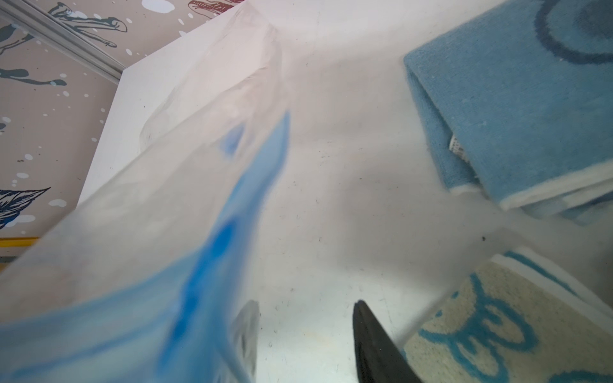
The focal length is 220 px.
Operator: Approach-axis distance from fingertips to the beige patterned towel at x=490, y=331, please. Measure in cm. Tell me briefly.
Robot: 0.8 centimetres.
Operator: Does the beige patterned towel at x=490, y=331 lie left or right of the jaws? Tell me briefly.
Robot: Easy: right.
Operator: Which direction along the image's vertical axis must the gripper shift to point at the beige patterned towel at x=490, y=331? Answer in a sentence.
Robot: The gripper should go down.
